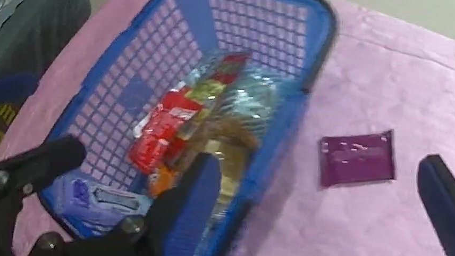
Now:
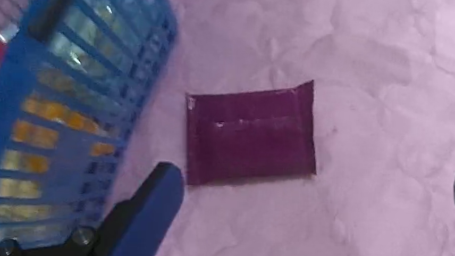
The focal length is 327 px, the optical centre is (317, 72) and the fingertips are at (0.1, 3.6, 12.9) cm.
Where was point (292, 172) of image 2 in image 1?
[380, 179]
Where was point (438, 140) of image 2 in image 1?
out of view
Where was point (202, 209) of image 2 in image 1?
[328, 201]
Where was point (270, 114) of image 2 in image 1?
[368, 148]
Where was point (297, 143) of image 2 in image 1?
[384, 164]
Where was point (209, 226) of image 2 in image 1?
[331, 211]
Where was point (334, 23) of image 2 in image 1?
[401, 98]
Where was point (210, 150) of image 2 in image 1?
[334, 167]
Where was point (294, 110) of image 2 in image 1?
[382, 146]
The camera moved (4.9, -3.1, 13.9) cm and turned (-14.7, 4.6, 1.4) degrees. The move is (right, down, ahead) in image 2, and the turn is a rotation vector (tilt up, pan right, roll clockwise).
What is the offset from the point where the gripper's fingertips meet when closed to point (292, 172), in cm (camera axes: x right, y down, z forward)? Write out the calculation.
Same point in image 1: (380, 179)
Lens distortion: small
With the camera's turn undone = (380, 179) rotated by (14.7, -4.6, -1.4) degrees = (352, 90)
Parallax in y = 90 − 172 = -82 px
Pixels from centre = 90 − 72 = 18 px
Depth = (focal length × move down − pixels from centre × move ahead) ÷ parallax = (327 × (-3.1) − 18 × 13.9) ÷ (-82) = (-1013.7 − 250.2) ÷ (-82) = -1263.9 ÷ (-82) = 15.4 cm
Right of the camera ≈ -1.3 cm
Down from the camera ≈ 4.9 cm
Offset = (right, down, depth) − fingertips = (-1.3, 4.9, 15.4) − (0.1, 3.6, 12.9) = (-1.4, 1.3, 2.5) cm
Between the fingers? no
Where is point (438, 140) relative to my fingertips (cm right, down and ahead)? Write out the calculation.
Same point in image 1: out of view, so can't triangulate
Estimated depth ≈ 17.5 cm
Right of the camera ≈ 6.9 cm
Down from the camera ≈ 3.9 cm
Offset = (right, down, depth) − fingertips = (6.9, 3.9, 17.5) − (0.1, 3.6, 12.9) = (6.8, 0.3, 4.6) cm
Between the fingers? no
